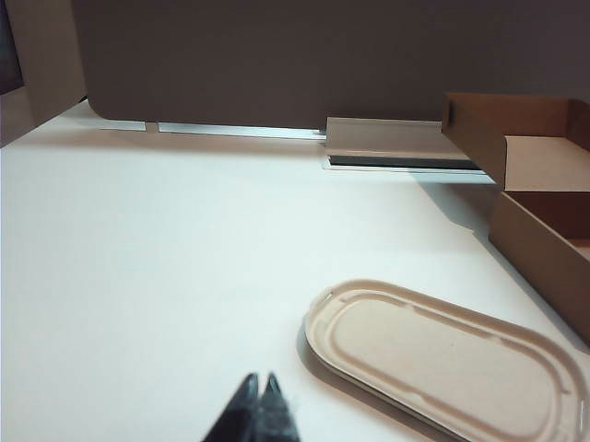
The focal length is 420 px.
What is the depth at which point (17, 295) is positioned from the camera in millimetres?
353

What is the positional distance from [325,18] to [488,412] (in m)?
0.608

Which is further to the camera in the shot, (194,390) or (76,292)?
(76,292)

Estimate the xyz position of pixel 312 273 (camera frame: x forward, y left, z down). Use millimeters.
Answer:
(406, -9, 50)

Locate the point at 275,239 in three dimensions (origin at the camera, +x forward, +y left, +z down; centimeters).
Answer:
(45.8, 3.0, 2.0)

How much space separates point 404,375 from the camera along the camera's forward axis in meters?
0.295

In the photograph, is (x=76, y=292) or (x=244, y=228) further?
(x=244, y=228)

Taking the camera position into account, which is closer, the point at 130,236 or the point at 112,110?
the point at 130,236

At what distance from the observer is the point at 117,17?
0.674 meters

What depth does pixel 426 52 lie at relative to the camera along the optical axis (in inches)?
27.53

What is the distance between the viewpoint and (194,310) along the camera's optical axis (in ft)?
1.144

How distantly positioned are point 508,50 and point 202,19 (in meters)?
0.504

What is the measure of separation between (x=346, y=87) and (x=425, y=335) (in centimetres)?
51.5

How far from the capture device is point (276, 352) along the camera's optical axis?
1.030ft

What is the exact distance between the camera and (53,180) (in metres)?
0.560

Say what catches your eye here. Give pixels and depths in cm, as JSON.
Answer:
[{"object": "lid", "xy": [442, 364], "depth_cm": 30.6}]

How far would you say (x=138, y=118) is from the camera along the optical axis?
2.503ft

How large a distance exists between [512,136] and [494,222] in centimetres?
22.0
